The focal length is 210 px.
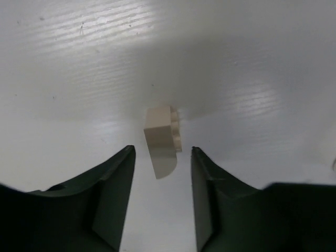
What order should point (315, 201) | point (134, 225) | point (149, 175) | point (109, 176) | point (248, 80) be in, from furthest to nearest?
point (134, 225)
point (149, 175)
point (248, 80)
point (109, 176)
point (315, 201)

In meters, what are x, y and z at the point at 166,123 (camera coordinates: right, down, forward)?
(-0.001, -0.003, 0.142)

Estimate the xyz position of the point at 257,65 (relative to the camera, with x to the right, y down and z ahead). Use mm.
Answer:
(64, -45, 148)

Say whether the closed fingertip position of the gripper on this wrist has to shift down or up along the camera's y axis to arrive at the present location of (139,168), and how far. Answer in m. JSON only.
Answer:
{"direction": "down", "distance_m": 0.022}

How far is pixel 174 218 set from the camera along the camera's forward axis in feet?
0.772

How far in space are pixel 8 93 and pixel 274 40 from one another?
0.203 meters

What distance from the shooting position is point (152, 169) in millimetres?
198

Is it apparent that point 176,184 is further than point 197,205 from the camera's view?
Yes

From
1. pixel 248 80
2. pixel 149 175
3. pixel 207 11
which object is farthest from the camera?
pixel 149 175

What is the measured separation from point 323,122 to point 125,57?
16.8cm

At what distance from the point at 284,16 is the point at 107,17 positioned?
0.115 metres

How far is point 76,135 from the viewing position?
180 millimetres

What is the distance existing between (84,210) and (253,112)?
145 millimetres

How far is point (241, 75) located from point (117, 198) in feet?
0.391

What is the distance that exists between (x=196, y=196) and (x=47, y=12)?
0.146 meters

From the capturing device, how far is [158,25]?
0.446 feet

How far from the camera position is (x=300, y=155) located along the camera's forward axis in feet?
0.617

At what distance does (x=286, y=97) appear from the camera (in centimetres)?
16.0

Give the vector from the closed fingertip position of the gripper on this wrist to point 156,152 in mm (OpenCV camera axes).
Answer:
(-2, 1, 2)

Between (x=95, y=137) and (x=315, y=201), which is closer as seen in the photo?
(x=315, y=201)

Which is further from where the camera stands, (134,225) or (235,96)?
(134,225)

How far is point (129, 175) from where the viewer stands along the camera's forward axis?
5.16 inches

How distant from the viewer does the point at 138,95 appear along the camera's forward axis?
6.34 inches

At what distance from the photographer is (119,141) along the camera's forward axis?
0.599 feet

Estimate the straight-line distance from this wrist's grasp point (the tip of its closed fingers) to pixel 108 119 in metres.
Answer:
0.054

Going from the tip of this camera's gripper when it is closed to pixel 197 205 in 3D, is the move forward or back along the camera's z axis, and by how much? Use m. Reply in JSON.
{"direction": "back", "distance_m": 0.049}

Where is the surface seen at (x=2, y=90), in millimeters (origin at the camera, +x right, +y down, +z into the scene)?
(-130, -29, 160)
